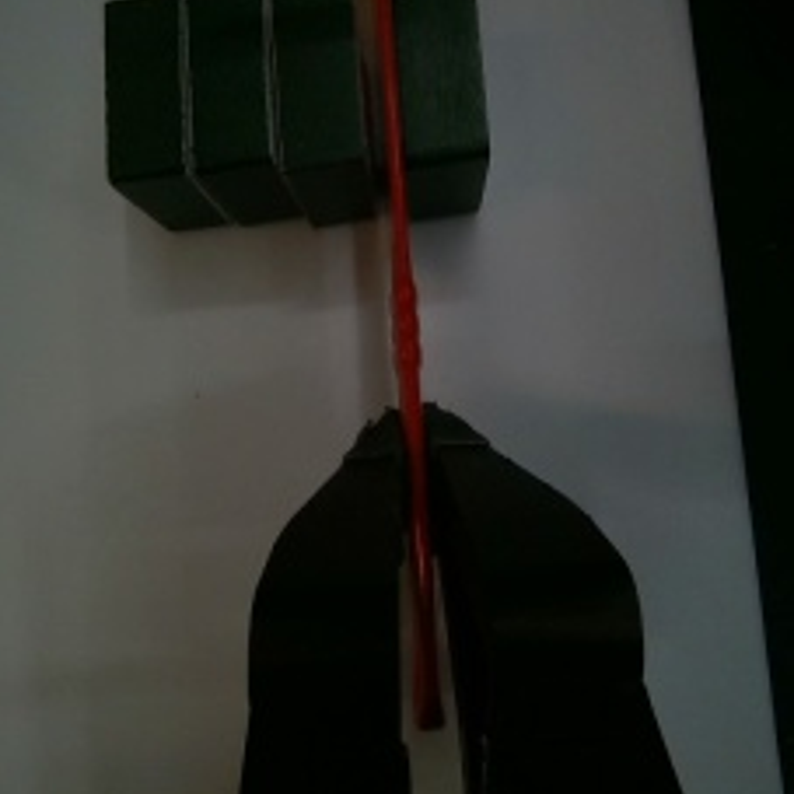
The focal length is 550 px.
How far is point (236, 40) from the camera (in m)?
0.13
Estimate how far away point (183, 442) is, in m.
0.16
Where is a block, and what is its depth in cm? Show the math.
Pixel: (327, 162)
Edge pixels: (282, 104), (362, 96)
Span in pixels = sqrt((362 - 282)**2 + (104 - 96)**2) = 80 px
Actual span ~ 1.9 cm
Distance = focal length * actual span / span in pixels = 550 * 1.9 / 80 = 13.1 cm
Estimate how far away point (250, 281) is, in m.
0.17
